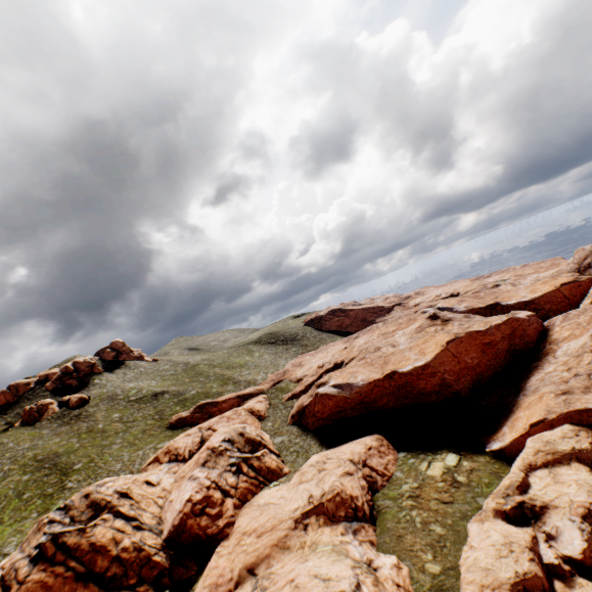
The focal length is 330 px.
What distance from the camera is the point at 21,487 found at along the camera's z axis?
43957 mm

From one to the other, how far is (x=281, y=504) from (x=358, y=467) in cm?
895

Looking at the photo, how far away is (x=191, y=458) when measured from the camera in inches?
1728

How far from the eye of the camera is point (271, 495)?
33444mm

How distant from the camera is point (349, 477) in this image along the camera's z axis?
108 ft

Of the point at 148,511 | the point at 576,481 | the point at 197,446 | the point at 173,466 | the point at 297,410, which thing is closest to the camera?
the point at 576,481

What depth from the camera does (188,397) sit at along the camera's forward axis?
6508 cm

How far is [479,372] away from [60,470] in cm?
6258

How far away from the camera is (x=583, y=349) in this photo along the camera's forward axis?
41909 millimetres

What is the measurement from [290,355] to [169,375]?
29619 millimetres

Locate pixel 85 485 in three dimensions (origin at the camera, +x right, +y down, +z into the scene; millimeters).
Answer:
(-28365, 25634, 42604)

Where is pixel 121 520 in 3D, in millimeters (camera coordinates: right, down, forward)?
(-16969, 21929, 30753)

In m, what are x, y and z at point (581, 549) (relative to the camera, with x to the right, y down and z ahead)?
(19.83, 17.79, 23.22)

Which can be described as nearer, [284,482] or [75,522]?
[75,522]

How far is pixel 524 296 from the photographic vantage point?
215 feet

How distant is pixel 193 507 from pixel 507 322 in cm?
4955

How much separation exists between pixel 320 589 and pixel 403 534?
40.6 feet

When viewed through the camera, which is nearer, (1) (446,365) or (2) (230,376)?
(1) (446,365)

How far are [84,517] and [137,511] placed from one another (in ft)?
15.5

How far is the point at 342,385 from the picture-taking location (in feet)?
157

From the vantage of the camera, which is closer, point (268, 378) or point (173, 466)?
point (173, 466)

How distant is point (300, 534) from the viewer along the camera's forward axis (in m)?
28.6

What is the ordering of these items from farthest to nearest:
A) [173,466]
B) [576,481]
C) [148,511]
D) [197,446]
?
[197,446], [173,466], [148,511], [576,481]
